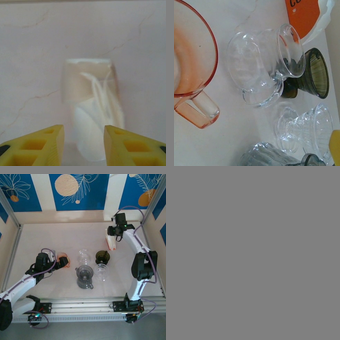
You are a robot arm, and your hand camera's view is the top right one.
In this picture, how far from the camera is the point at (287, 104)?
385 mm
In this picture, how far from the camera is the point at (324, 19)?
410 mm
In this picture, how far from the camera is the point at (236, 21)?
289 mm
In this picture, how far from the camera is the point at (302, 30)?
435 mm
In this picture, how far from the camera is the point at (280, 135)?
343 mm
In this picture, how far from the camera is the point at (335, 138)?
92 mm
